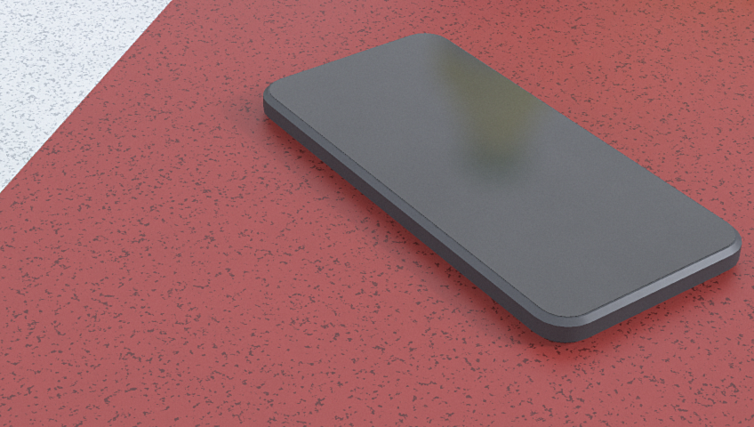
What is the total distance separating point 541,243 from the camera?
418 mm

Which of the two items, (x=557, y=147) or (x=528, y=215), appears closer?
(x=528, y=215)

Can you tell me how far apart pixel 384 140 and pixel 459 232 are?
5.0 centimetres

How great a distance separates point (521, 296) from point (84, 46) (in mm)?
1795

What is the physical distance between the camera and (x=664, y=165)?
465 mm

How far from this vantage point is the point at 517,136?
18.19 inches

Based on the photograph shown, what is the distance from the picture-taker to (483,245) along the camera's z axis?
41.7cm

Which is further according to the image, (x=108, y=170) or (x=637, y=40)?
(x=637, y=40)

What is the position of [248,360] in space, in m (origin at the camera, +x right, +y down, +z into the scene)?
(-0.032, 0.037, 0.390)

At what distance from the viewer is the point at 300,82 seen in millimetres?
486

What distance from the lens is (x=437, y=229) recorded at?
42.3cm

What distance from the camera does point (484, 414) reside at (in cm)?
37.5

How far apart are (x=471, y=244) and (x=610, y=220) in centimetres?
4.0

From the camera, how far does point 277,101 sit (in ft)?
1.565

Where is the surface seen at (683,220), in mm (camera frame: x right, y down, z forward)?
(84, 2, 428)

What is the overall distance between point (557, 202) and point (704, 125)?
76 mm

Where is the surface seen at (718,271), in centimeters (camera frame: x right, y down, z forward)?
(9.1, 1.6, 41.8)

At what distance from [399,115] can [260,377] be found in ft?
0.383

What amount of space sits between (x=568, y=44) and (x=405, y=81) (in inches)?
2.71

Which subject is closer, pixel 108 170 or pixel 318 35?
pixel 108 170

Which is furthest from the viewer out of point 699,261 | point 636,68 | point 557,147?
point 636,68

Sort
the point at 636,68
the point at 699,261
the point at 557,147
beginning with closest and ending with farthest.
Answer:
the point at 699,261
the point at 557,147
the point at 636,68

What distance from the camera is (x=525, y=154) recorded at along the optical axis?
1.490ft
